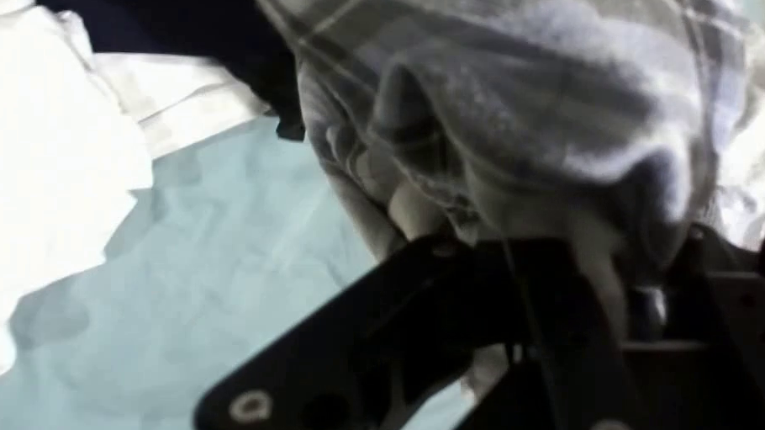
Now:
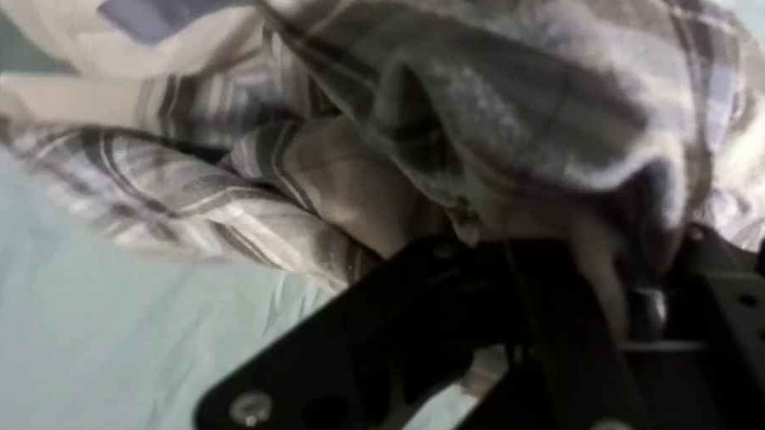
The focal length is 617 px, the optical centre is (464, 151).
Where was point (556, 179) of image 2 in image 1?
moved
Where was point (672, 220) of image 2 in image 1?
moved
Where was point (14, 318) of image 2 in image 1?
out of view
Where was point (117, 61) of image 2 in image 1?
out of view
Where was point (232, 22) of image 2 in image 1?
out of view
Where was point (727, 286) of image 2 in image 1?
on the gripper
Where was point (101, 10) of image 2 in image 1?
out of view
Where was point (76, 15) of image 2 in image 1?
out of view
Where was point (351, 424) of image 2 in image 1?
on the gripper
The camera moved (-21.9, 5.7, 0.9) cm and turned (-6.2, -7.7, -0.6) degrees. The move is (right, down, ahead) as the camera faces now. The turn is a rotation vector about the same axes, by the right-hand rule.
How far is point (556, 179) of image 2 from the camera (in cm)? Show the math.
Same point in image 1: it moved, so can't triangulate
Estimated depth ~ 11.9 cm
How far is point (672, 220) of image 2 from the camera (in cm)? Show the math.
Same point in image 1: it moved, so can't triangulate
Estimated depth ~ 11.8 cm
